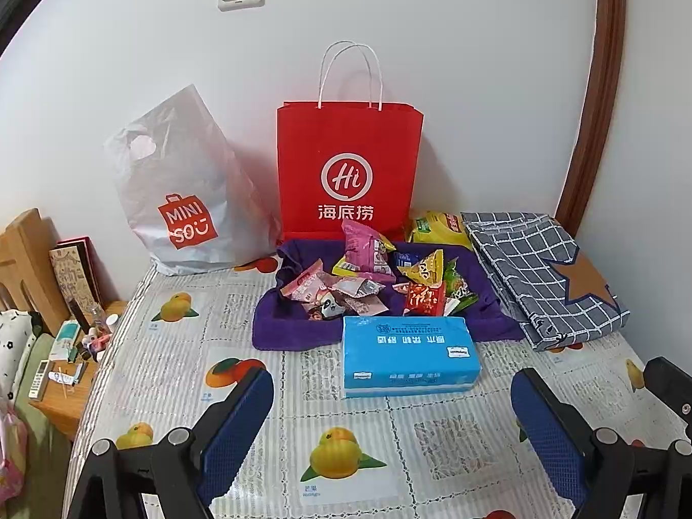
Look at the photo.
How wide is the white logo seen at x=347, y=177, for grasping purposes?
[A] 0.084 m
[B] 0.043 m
[A] 0.084 m

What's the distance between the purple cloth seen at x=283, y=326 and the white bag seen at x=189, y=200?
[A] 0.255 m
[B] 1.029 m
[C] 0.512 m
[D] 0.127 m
[A] 0.255 m

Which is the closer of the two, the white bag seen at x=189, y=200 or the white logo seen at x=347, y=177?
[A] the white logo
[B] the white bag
[B] the white bag

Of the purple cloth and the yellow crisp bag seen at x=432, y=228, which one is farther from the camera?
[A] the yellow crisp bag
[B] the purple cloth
[A] the yellow crisp bag

